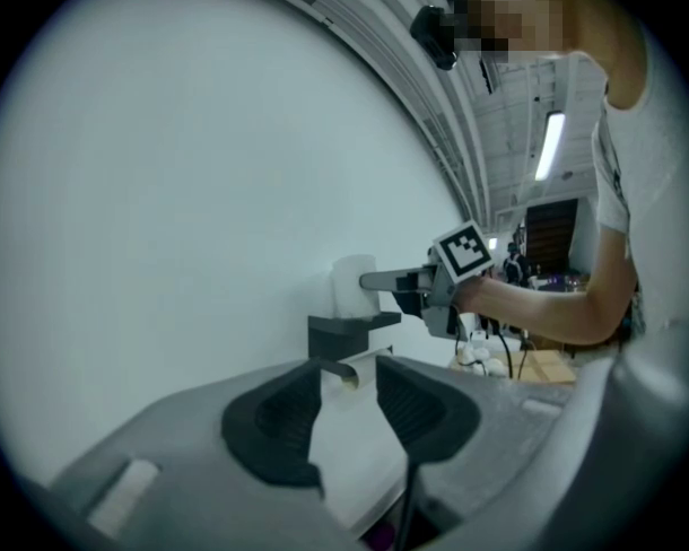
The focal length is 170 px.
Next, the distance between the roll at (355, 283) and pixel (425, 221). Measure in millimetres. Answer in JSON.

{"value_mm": 757}

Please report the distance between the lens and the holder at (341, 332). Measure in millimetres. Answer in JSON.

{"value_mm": 221}

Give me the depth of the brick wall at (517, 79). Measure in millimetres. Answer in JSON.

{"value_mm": null}

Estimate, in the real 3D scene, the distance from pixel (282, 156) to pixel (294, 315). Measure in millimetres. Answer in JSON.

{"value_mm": 285}

